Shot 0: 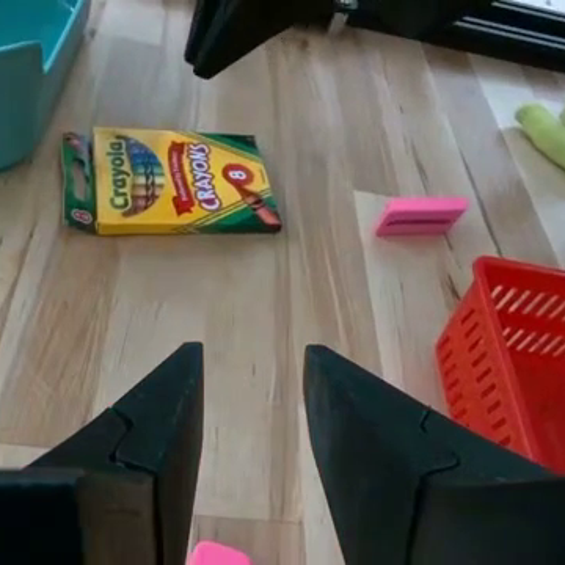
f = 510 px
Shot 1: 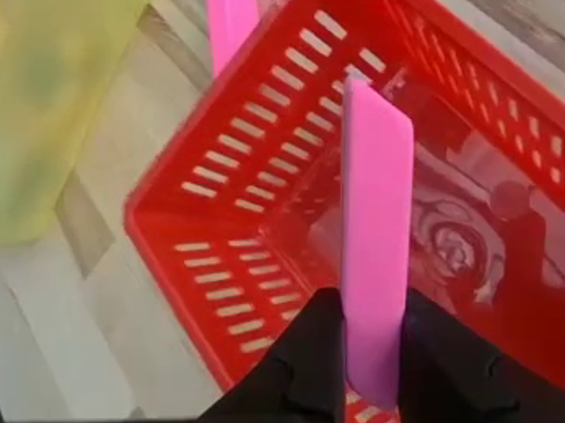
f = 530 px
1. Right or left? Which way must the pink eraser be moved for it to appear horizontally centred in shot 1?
left
